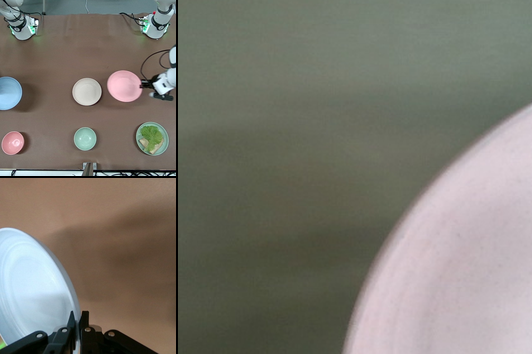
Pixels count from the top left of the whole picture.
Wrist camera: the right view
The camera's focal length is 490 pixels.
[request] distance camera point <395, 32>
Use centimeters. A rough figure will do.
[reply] The camera is 34cm from point <395, 32>.
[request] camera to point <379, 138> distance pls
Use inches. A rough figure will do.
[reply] I'd estimate 14in.
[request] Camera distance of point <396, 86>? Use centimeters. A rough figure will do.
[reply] Close to 35cm.
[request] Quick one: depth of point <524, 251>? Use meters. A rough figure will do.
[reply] The depth is 0.17m.
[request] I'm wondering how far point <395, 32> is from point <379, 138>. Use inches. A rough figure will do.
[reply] ~3in
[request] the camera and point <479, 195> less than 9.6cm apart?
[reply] no
